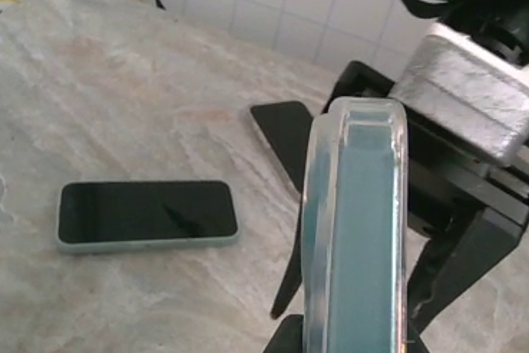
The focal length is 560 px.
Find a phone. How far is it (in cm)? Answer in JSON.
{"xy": [103, 215], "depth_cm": 47.0}
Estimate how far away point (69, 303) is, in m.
0.41
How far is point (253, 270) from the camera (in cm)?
48.1
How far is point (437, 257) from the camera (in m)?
0.23
